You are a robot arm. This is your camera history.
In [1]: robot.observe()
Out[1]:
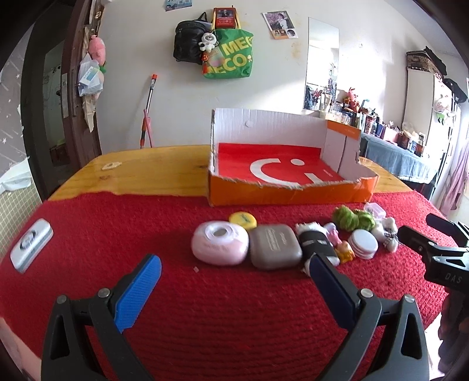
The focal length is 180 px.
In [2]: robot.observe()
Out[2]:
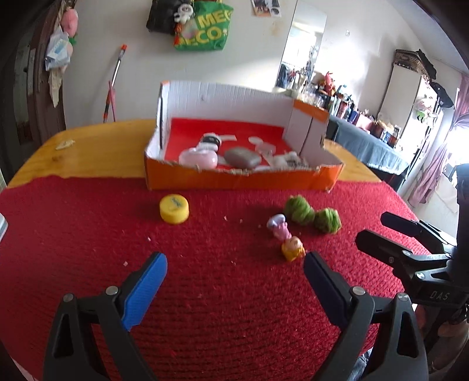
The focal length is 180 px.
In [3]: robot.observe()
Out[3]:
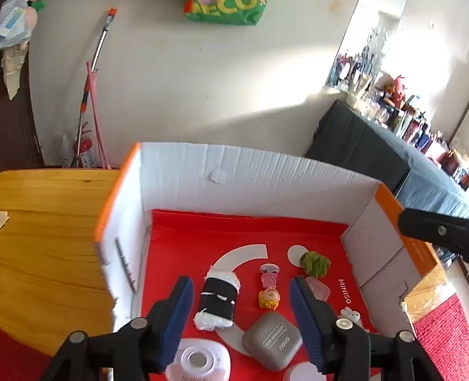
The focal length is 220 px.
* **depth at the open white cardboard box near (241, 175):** 224 mm.
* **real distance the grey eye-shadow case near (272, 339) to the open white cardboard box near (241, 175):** 157 mm.
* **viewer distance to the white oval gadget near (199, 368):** 123 mm.
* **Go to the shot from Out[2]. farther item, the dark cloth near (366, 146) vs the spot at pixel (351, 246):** The dark cloth near (366, 146).
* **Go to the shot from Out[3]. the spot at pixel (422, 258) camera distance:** 162 mm.
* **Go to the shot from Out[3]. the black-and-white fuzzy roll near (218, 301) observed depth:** 177 mm.
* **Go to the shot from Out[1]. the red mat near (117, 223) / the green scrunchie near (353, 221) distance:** 315 mm.
